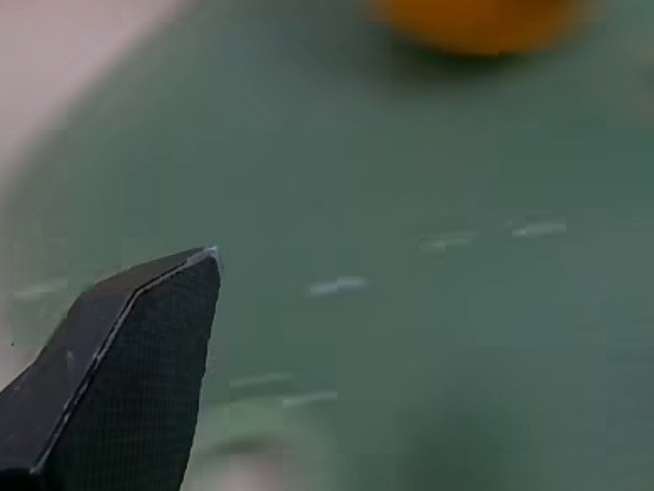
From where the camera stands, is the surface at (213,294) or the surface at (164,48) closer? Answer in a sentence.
Of the surface at (213,294) and the surface at (164,48), the shallower in depth is the surface at (213,294).
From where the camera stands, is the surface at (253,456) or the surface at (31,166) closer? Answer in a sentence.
Of the surface at (253,456) and the surface at (31,166), the shallower in depth is the surface at (253,456).
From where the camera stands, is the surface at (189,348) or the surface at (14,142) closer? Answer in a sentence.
Of the surface at (189,348) and the surface at (14,142), the shallower in depth is the surface at (189,348).
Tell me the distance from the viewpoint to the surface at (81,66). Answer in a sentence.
The surface at (81,66) appears at a camera distance of 211 mm.
